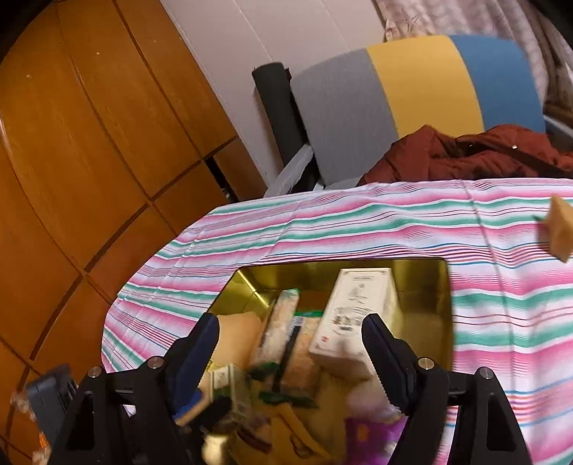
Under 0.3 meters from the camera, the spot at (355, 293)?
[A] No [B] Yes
B
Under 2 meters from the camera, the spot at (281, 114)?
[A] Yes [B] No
A
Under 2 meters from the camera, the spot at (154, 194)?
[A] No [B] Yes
B
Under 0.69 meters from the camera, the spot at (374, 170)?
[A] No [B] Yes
B
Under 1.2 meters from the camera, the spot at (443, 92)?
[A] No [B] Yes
B
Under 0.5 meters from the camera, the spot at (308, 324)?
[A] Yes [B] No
A
